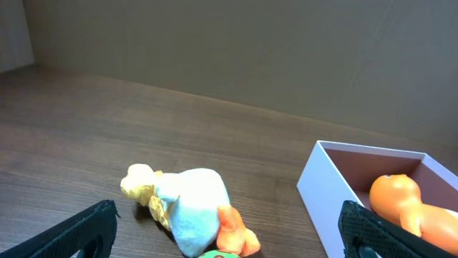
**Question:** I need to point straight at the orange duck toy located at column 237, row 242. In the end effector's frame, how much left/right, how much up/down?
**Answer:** right: 0.4 inches, then down: 5.5 inches

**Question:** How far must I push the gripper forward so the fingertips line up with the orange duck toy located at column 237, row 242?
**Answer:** 3.7 inches

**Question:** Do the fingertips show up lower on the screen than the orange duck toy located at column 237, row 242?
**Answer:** no

